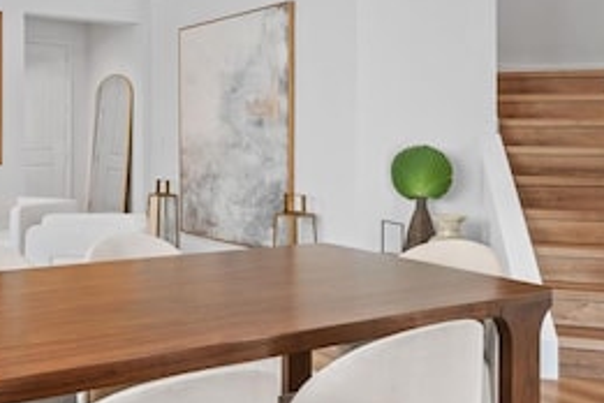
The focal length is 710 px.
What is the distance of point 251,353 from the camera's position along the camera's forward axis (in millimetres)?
1463

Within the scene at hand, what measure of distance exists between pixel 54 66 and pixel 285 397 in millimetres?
7130

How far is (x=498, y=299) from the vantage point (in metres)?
1.97

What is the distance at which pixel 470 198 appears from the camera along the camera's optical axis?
16.9ft

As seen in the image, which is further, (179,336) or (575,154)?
(575,154)

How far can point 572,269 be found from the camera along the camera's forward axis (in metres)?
4.42

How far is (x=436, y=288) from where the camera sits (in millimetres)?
2077

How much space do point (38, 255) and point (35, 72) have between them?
4.04 metres

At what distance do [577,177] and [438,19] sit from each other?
1.36 metres

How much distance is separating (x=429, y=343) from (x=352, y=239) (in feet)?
12.8

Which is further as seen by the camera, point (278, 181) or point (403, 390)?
point (278, 181)

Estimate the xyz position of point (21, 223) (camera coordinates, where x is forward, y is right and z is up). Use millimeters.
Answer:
(5110, -2134, -177)

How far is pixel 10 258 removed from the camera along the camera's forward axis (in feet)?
7.22

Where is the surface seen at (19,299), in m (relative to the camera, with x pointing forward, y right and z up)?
(1.69, -0.71, -0.25)

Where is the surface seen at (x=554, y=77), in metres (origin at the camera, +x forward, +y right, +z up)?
(5.91, 1.86, 0.97)

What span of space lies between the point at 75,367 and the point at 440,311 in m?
0.96

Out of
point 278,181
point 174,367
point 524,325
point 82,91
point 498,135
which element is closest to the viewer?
point 174,367

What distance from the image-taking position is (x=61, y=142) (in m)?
8.20

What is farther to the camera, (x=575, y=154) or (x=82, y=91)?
(x=82, y=91)

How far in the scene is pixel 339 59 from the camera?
17.5 feet

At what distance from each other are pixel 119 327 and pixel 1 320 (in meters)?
0.27

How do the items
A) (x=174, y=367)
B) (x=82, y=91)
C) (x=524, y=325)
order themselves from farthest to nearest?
(x=82, y=91) → (x=524, y=325) → (x=174, y=367)

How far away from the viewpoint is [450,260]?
2612 mm
